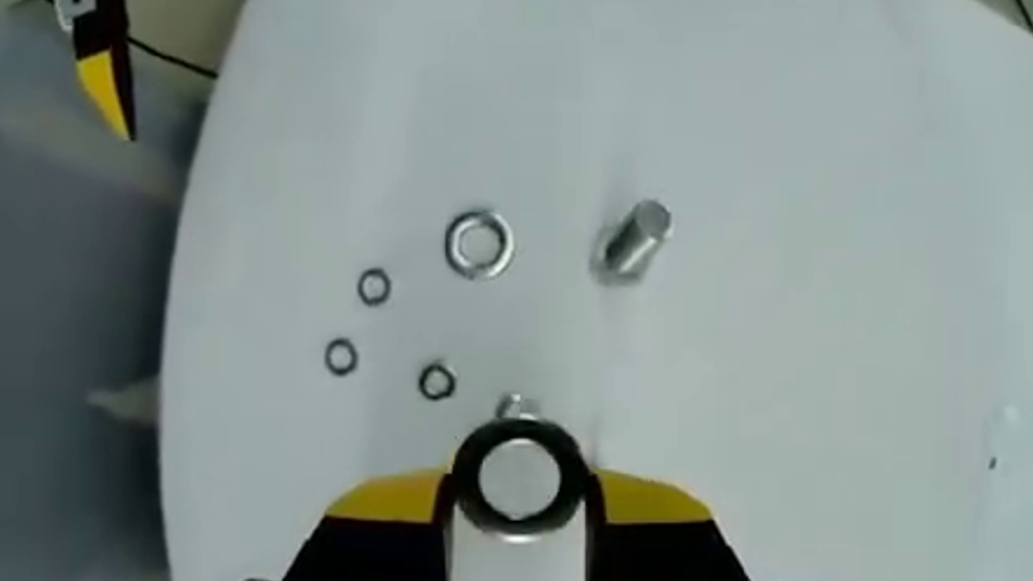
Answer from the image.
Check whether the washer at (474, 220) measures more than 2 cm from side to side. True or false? True
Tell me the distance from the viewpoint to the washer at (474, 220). Around 25.8 cm
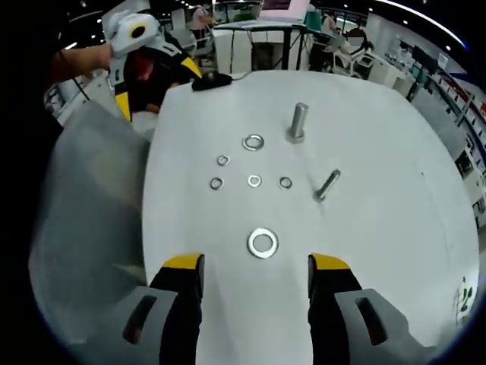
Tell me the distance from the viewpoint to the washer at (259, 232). Around 18.4 cm
